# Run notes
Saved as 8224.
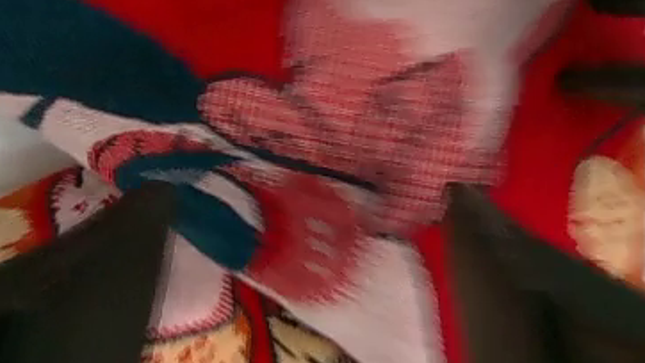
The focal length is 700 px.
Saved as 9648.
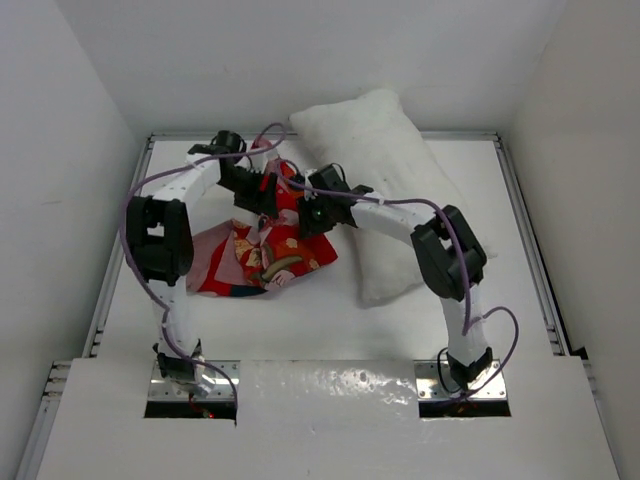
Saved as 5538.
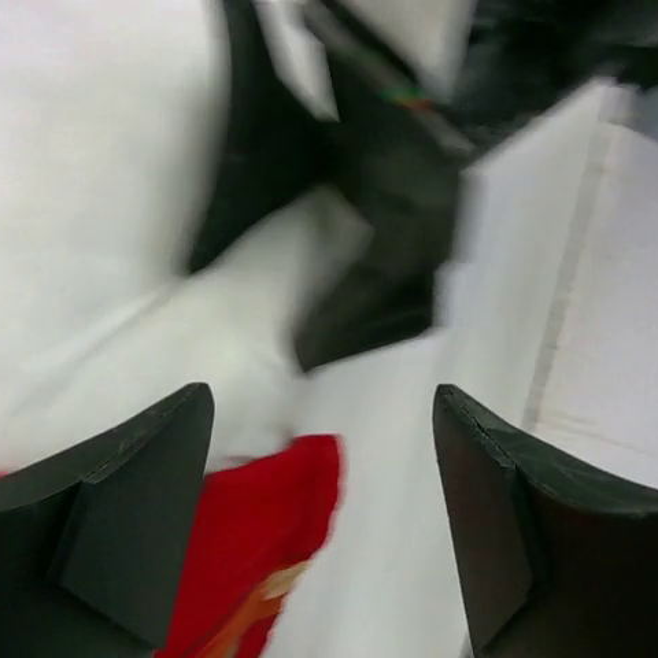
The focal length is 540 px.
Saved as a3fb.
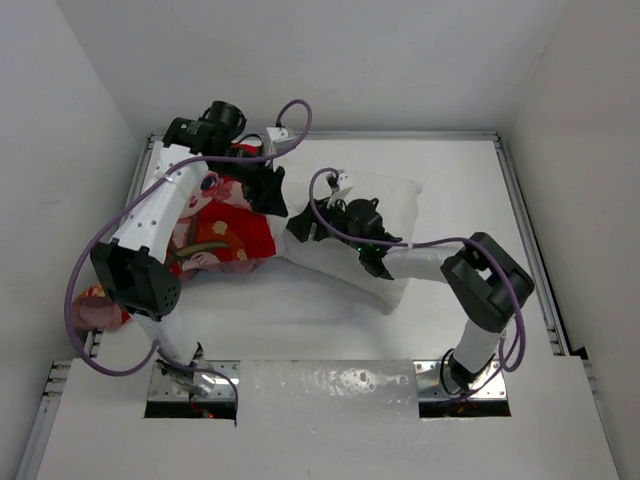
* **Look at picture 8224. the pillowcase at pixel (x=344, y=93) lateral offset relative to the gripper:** 1.0 cm to the right
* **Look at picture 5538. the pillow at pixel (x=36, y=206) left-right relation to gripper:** left
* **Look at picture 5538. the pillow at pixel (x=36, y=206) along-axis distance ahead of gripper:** 20.0 cm
